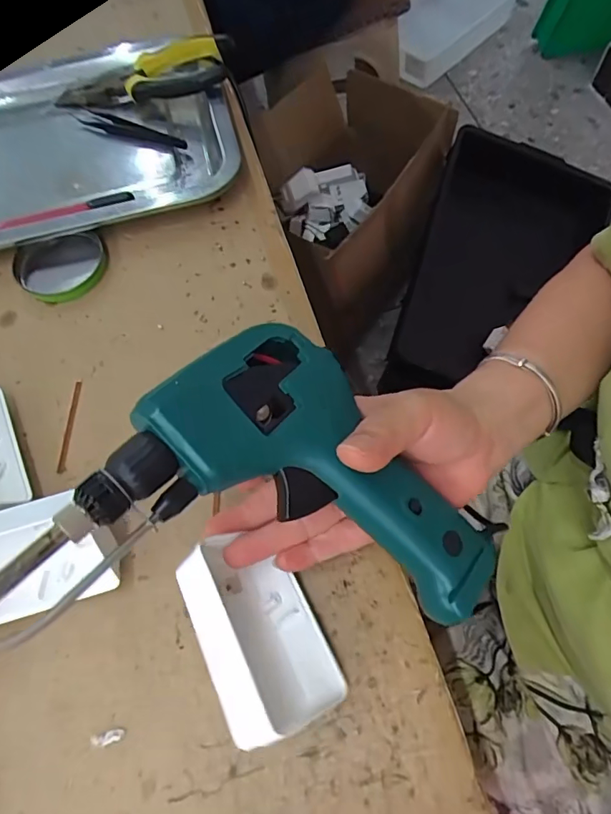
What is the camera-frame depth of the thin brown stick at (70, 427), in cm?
32.0
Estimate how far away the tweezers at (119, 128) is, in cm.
42.8
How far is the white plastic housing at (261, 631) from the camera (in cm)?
24.3
